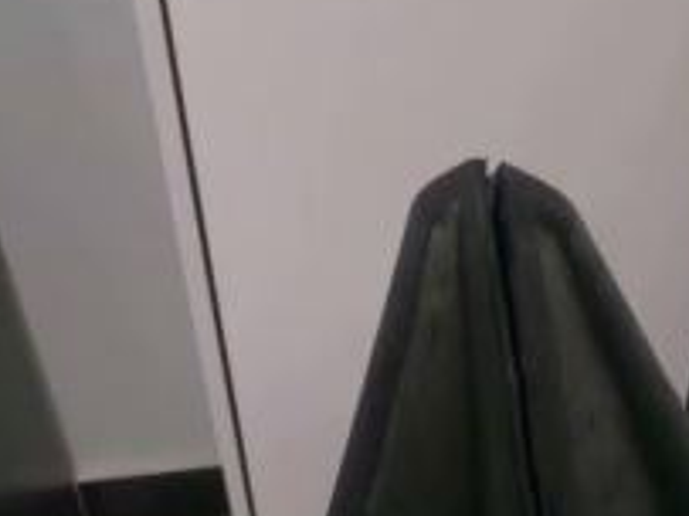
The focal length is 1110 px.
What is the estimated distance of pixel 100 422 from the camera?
1114mm

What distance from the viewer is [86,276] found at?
0.979 m

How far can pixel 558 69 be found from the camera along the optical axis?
526 mm

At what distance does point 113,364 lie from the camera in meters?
1.059

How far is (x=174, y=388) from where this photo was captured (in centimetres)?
108.9

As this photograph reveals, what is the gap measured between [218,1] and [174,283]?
0.527 meters

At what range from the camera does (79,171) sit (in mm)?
905

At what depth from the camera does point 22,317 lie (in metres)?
0.983

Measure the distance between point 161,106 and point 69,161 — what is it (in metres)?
0.402

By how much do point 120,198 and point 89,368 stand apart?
212 mm

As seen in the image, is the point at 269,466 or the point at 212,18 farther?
the point at 269,466

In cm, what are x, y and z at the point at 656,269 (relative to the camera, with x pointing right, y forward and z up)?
(17.9, 62.5, -0.7)

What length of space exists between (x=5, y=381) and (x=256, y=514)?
0.957 ft

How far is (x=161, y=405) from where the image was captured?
3.619ft

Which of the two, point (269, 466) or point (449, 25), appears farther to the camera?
point (269, 466)

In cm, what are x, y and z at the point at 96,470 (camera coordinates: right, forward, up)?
(-25.2, 115.1, -21.7)

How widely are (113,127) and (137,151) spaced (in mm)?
26

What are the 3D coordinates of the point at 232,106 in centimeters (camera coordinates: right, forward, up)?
(-5.2, 52.7, 7.1)

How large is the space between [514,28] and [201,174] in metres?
0.168

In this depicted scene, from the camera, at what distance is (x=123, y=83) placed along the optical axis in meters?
0.848
